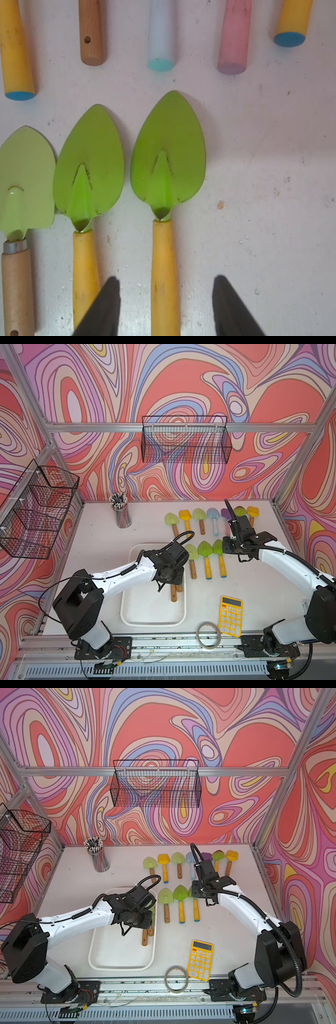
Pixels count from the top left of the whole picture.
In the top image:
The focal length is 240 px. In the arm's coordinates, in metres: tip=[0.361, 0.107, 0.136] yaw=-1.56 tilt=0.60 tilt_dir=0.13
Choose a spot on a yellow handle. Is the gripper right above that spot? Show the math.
Yellow handle: pixel (165, 282)
Spot straight below the gripper: (176, 237)
Error right in the picture ≈ -0.008 m
Error up in the picture ≈ -0.033 m
Picture right, in the arm's axes = (cos(yaw), sin(yaw)) = (cos(-1.56), sin(-1.56)) = (0.011, -1.000)
Picture up, in the arm's axes = (-sin(yaw), cos(yaw)) = (1.000, 0.011)
Move = error right × picture right + error up × picture up = -0.008 × (0.011, -1.000) + (-0.033) × (1.000, 0.011) = (-0.033, 0.008) m
Target = tip + move = (0.361, 0.107) + (-0.033, 0.008) = (0.328, 0.115) m
Distance to move = √((-0.033)² + 0.008²) = 0.034 m
Lined up (within 0.02 m)? 0.034 ≥ 0.02, so no
